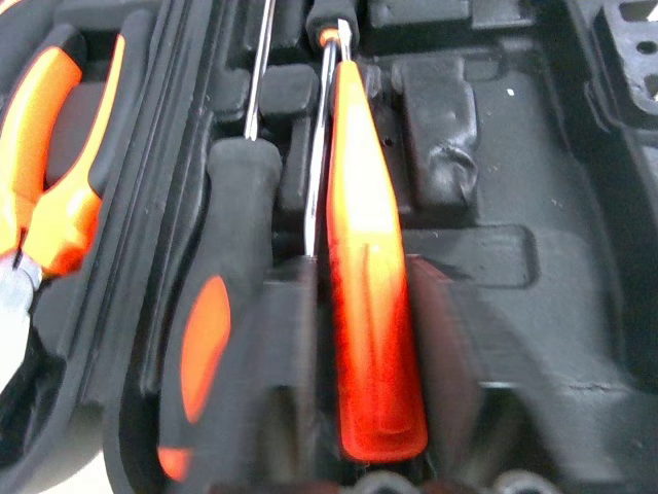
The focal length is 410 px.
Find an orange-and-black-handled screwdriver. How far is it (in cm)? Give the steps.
Pixel: (231, 262)
Edges: (201, 234), (271, 250)
Span in pixels = √((271 - 201)² + (250 - 234)²) = 72 px
Real span ≈ 1.9 cm
Distance from the camera = focal length · real span / span in pixels = 410 · 1.9 / 72 = 10.8 cm
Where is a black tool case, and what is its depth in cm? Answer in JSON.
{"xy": [515, 107], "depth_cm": 13.6}
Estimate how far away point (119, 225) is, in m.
0.11
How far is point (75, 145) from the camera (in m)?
0.14
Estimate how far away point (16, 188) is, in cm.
13.1
